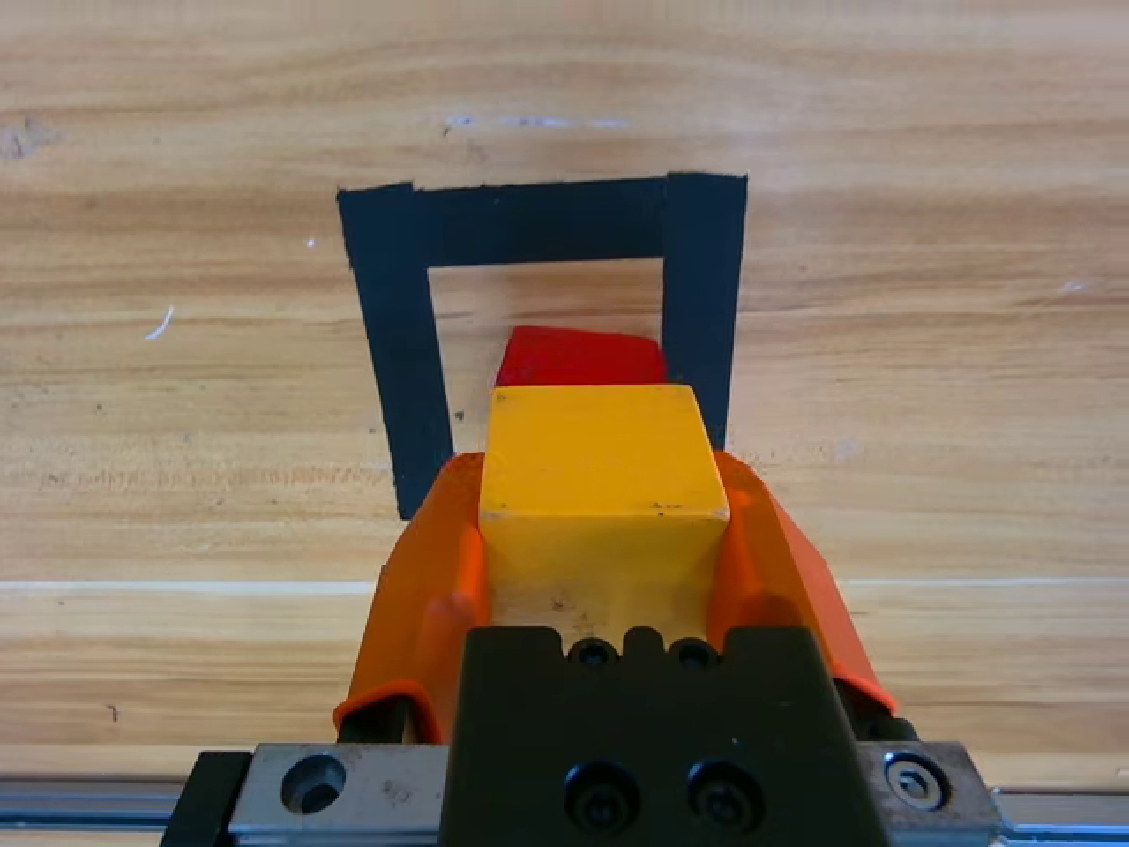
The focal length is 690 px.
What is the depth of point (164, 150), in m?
0.171
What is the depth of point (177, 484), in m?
0.222
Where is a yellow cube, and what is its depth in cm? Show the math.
Position in the image: (602, 507)
Opposite edges: (480, 516), (727, 516)
Size in pixels = 727 − 480 = 247 px
True size ≈ 4.2 cm
Depth = focal length × true size / size in pixels = 690 × 4.2 / 247 = 11.7 cm
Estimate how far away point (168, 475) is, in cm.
22.1
